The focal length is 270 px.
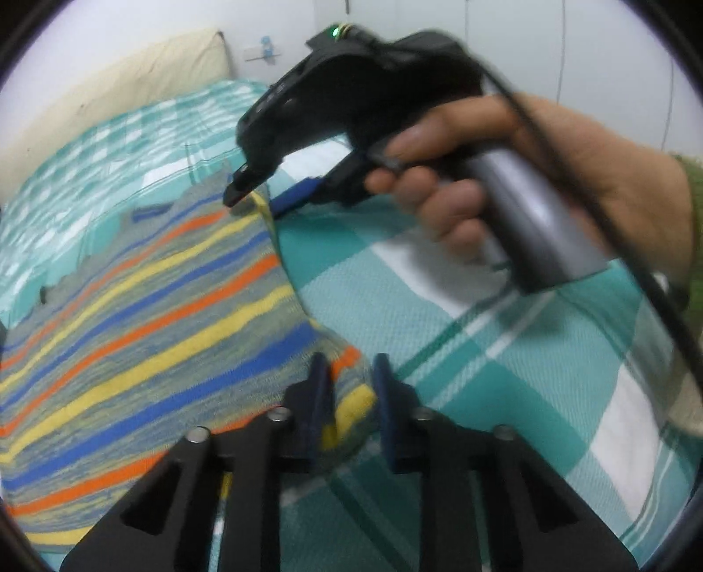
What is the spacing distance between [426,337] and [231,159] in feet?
1.076

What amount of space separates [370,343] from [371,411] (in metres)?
0.043

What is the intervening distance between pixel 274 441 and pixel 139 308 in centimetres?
15.0

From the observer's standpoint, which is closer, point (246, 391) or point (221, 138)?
point (246, 391)

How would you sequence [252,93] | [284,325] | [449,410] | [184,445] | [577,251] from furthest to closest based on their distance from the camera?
[252,93] > [284,325] > [449,410] > [577,251] > [184,445]

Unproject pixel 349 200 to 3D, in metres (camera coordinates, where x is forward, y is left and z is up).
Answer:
(0.205, -0.001, 0.071)

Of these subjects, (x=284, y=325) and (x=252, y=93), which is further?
(x=252, y=93)

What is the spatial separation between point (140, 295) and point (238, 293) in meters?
0.084

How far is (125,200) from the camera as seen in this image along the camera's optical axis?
273mm

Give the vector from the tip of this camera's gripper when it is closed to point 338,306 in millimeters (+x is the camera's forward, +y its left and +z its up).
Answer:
(31, 6, 26)

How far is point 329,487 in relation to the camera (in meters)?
0.090

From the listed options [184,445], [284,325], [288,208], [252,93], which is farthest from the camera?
[252,93]

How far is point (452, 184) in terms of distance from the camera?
0.109 m

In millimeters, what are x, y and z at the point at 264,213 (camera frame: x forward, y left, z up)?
(202, 67, 62)

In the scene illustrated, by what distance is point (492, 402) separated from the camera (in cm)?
11.3

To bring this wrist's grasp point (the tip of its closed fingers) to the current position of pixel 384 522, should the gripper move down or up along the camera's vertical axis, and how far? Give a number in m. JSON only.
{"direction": "down", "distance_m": 0.058}

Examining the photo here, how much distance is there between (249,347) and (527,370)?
151mm

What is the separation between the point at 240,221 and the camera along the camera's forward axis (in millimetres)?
192

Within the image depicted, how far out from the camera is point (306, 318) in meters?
0.140

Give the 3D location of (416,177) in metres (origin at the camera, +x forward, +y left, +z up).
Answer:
(0.114, -0.031, 0.052)

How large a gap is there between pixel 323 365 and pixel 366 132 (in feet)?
0.380

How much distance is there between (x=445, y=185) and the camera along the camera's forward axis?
0.113m

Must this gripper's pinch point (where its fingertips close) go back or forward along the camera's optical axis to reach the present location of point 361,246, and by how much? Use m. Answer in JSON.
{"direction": "forward", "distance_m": 0.065}

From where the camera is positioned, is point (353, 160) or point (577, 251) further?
point (353, 160)

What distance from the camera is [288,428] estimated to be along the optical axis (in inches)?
3.02

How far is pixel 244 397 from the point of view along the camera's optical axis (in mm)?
114

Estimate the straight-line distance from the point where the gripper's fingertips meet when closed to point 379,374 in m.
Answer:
0.027
